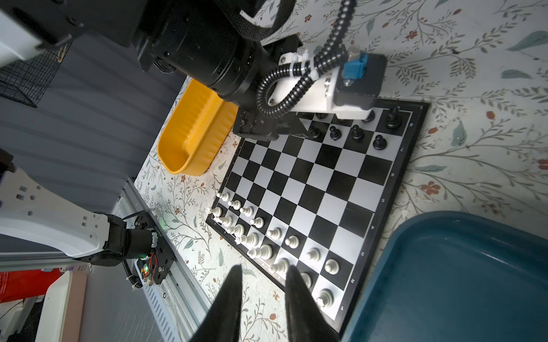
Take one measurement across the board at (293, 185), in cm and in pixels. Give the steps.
Actual size ≈ 27.5 cm
Opposite edges: (231, 162), (386, 220)
Apparent size = √((386 − 231)² + (220 − 162)²) = 165 px
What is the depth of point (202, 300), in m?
0.36
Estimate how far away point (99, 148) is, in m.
0.60
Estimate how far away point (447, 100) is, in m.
0.24
